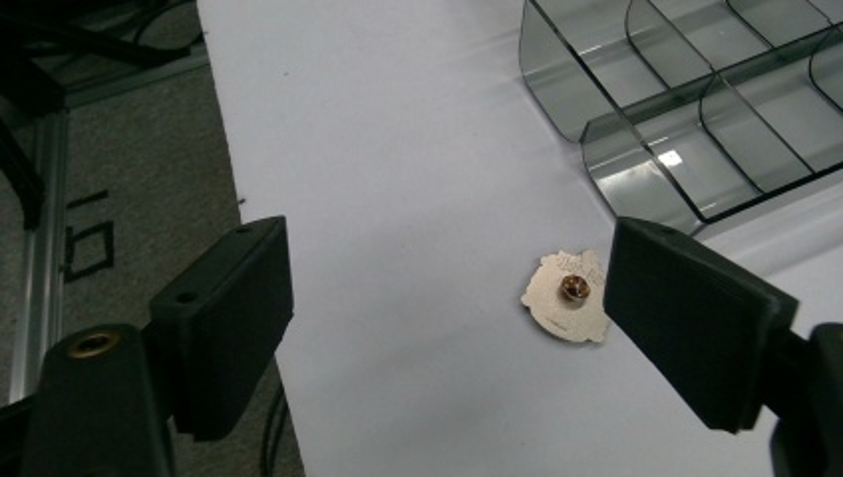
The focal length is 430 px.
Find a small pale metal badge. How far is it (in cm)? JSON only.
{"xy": [563, 295], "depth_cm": 17.3}
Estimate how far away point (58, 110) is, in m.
1.209
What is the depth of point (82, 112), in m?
1.198
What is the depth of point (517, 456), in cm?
15.4
